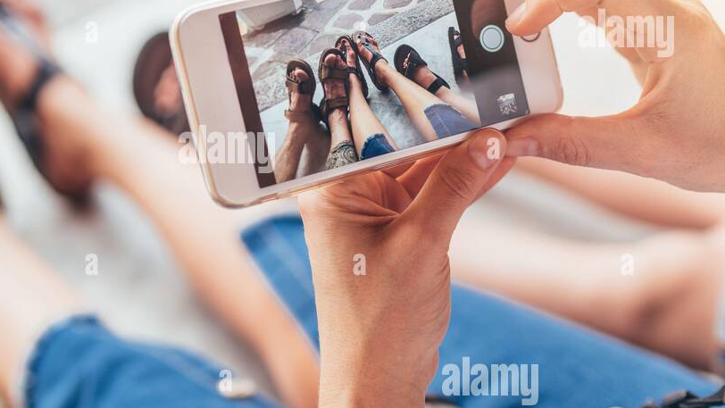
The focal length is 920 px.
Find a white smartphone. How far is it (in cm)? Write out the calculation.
Pixel: (389, 102)
Edge pixels: (187, 116), (546, 32)
Span in pixels = √((546 − 187)² + (116 − 32)²) = 369 px
True span ≈ 14.5 cm
Distance from the camera = focal length × true span / span in pixels = 920 × 14.5 / 369 = 36.2 cm
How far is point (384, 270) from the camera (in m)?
0.36
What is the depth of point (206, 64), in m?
0.36
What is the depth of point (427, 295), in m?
0.36
